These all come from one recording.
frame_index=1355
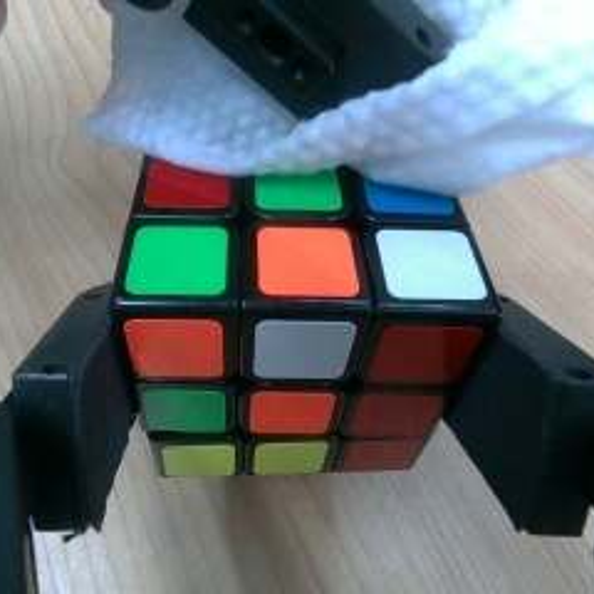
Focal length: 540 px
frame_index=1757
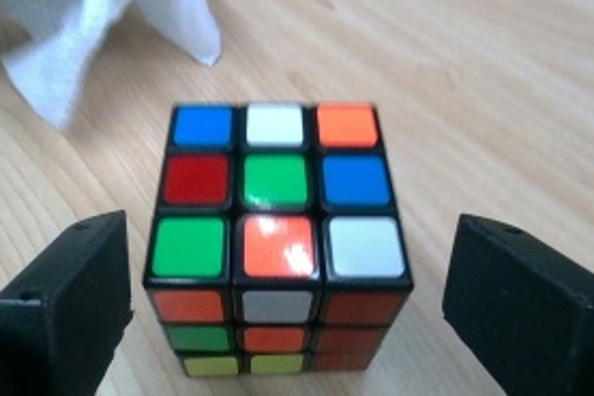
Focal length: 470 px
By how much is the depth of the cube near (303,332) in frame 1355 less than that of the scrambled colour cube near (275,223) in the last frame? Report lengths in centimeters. 3
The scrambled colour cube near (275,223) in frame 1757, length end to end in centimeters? 8
